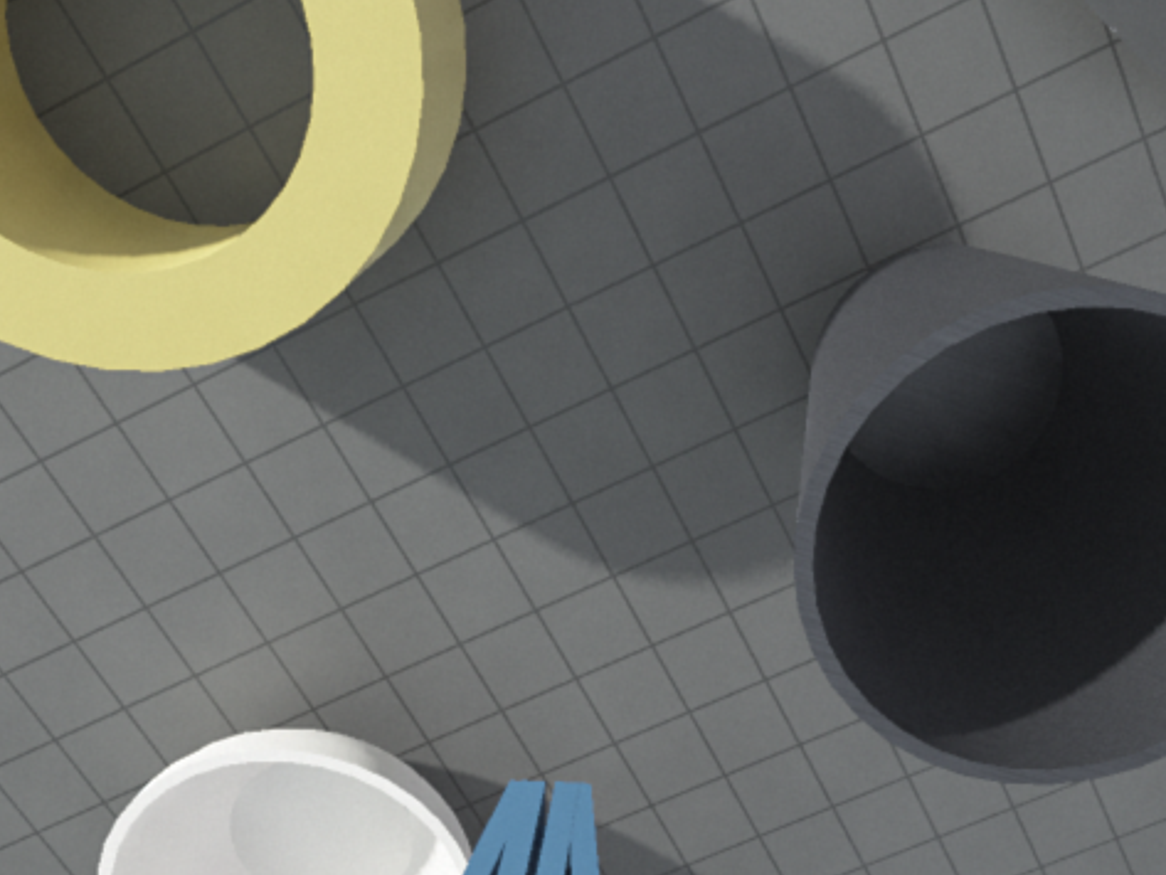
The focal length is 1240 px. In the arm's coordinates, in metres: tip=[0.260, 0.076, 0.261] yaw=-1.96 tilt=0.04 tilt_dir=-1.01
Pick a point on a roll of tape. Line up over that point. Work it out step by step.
Roll of tape: at (107, 255)
Going straight down, the gripper lands at: (631, 277)
Error right in the image ≈ -0.099 m
Error up in the image ≈ 0.009 m
Image right, in the arm's axes = (cos(yaw), sin(yaw)) = (cos(-1.96), sin(-1.96)) = (-0.379, -0.925)
Image up, in the arm's axes = (-sin(yaw), cos(yaw)) = (0.925, -0.379)
Move = error right × image right + error up × image up = -0.099 × (-0.379, -0.925) + 0.009 × (0.925, -0.379) = (0.046, 0.088) m
Goal = tip + move = (0.260, 0.076) + (0.046, 0.088) = (0.306, 0.164) m
Length of the move = √(0.046² + 0.088²) = 0.099 m
Already lined up (within 0.02 m)? 0.099 ≥ 0.02, so no
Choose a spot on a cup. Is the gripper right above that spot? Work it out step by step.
Cup: at (1053, 516)
Going straight down, the gripper lands at: (631, 277)
Error right in the image ≈ 0.092 m
Error up in the image ≈ -0.043 m
Image right, in the arm's axes = (cos(yaw), sin(yaw)) = (cos(-1.96), sin(-1.96)) = (-0.379, -0.925)
Image up, in the arm's axes = (-sin(yaw), cos(yaw)) = (0.925, -0.379)
Move = error right × image right + error up × image up = 0.092 × (-0.379, -0.925) + (-0.043) × (0.925, -0.379) = (-0.075, -0.069) m
Goal = tip + move = (0.260, 0.076) + (-0.075, -0.069) = (0.185, 0.007) m
Length of the move = √((-0.075)² + (-0.069)²) = 0.102 m
Lined up (within 0.02 m)? 0.102 ≥ 0.02, so no
